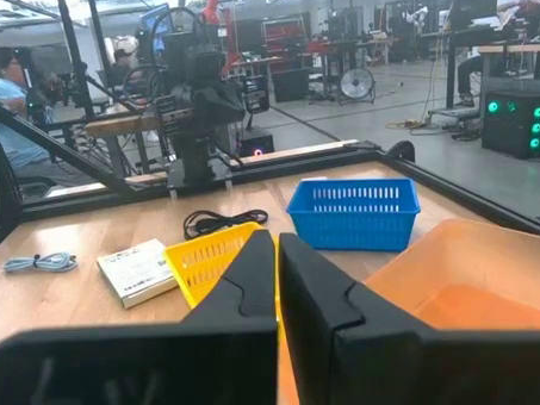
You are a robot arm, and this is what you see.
The blue basket @ (353, 215) — depth?
a) 869 millimetres
b) 446 millimetres
c) 1692 millimetres
b

Sideways adjustment for the blue basket @ (353, 215)?
a) right by 107 millimetres
b) left by 107 millimetres
a

